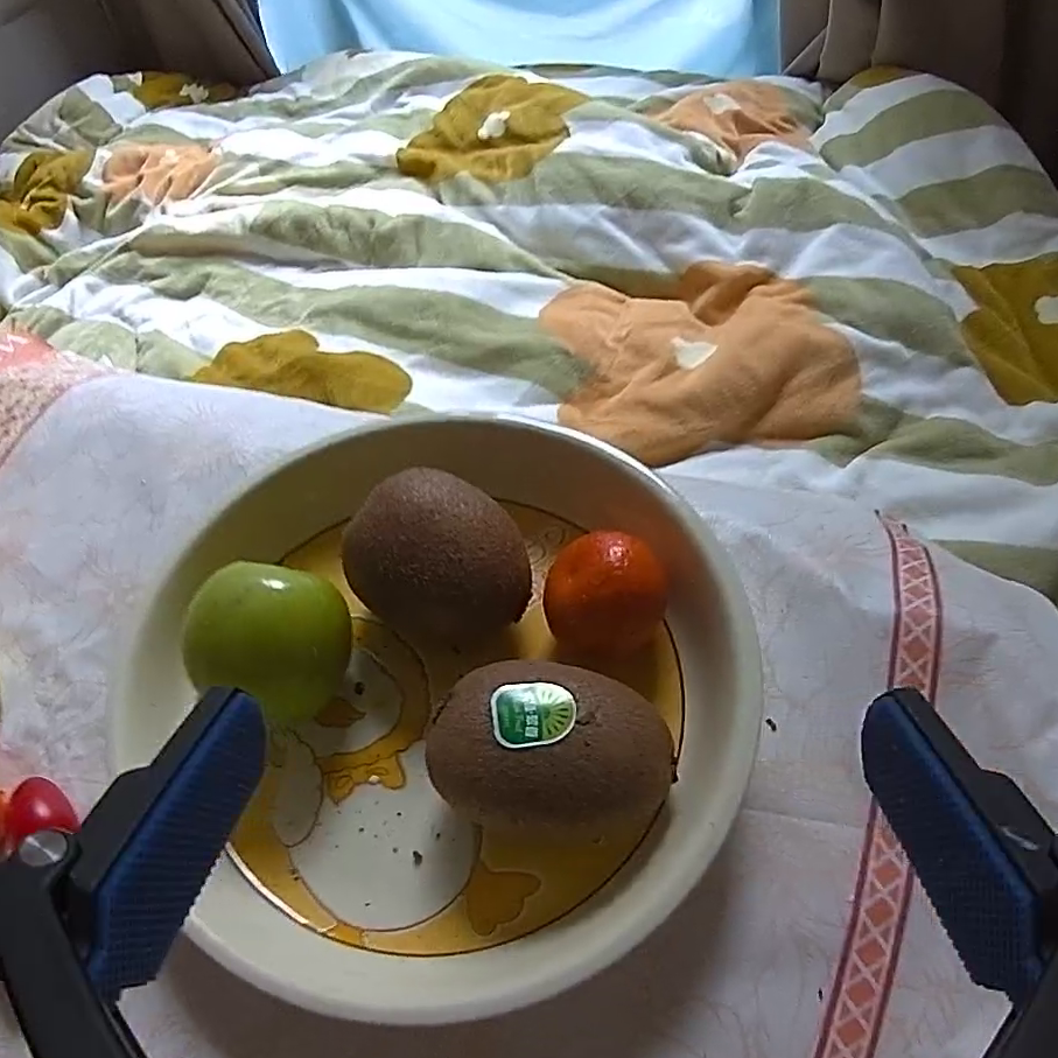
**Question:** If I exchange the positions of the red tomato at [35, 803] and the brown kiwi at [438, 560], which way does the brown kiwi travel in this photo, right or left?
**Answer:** left

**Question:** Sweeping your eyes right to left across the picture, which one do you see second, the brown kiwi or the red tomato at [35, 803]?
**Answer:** the red tomato

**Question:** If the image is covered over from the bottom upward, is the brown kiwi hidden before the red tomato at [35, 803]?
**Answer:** no

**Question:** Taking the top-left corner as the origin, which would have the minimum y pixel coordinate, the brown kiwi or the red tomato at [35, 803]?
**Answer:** the brown kiwi

